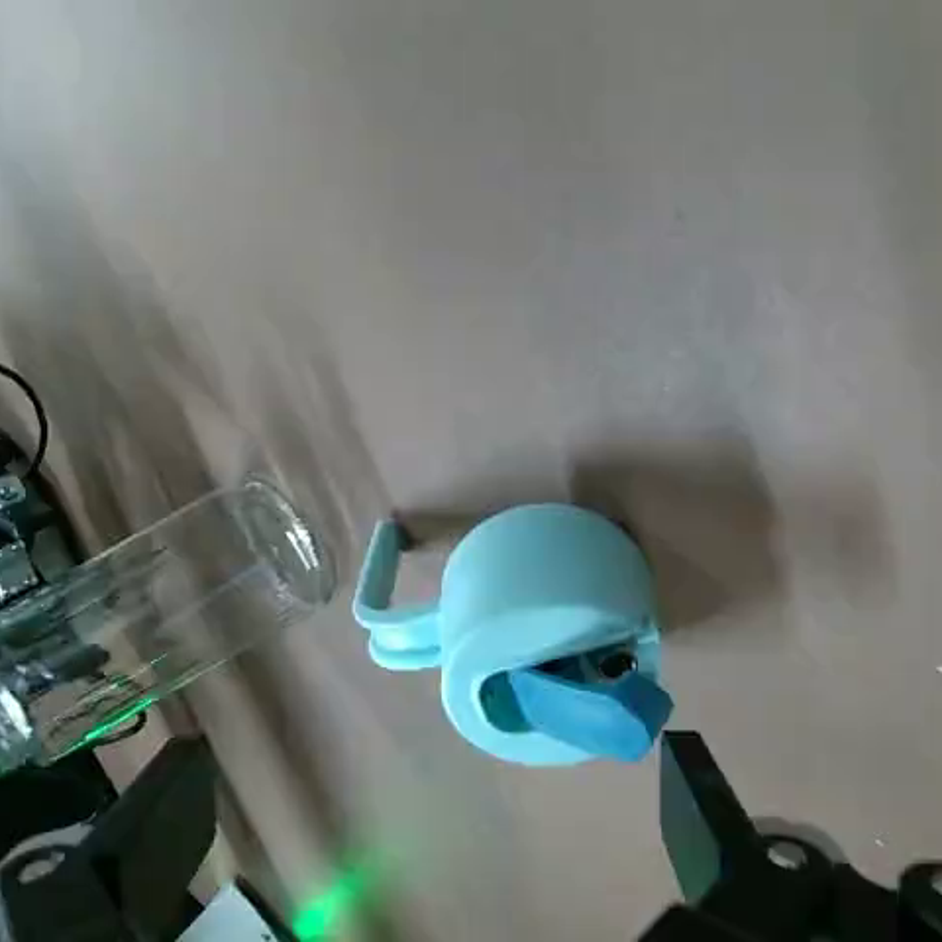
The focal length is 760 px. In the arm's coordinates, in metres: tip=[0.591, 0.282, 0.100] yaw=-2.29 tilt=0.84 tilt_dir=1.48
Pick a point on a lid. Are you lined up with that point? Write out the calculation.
Lid: at (544, 634)
Spot straight below the gripper: (594, 606)
Offset right in the image ≈ -0.008 m
Offset up in the image ≈ -0.007 m
Image right, in the arm's axes = (cos(yaw), sin(yaw)) = (cos(-2.29), sin(-2.29)) = (-0.659, -0.752)
Image up, in the arm's axes = (-sin(yaw), cos(yaw)) = (0.752, -0.659)
Move = offset right · image right + offset up · image up = -0.008 · (-0.659, -0.752) + (-0.007) · (0.752, -0.659) = (0.000, 0.011) m
New position = tip + move = (0.591, 0.282) + (0.000, 0.011) = (0.591, 0.293) m
Length of the move = √(0.000² + 0.011²) = 0.011 m
Lined up (within 0.02 m)? 0.011 < 0.02, so yes
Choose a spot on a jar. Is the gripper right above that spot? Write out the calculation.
Jar: at (148, 609)
Spot straight below the gripper: (594, 606)
Offset right in the image ≈ -0.198 m
Offset up in the image ≈ -0.095 m
Image right, in the arm's axes = (cos(yaw), sin(yaw)) = (cos(-2.29), sin(-2.29)) = (-0.659, -0.752)
Image up, in the arm's axes = (-sin(yaw), cos(yaw)) = (0.752, -0.659)
Move = offset right · image right + offset up · image up = -0.198 · (-0.659, -0.752) + (-0.095) · (0.752, -0.659) = (0.059, 0.212) m
New position = tip + move = (0.591, 0.282) + (0.059, 0.212) = (0.650, 0.494) m
Length of the move = √(0.059² + 0.212²) = 0.220 m
Lined up (within 0.02 m)? 0.220 ≥ 0.02, so no
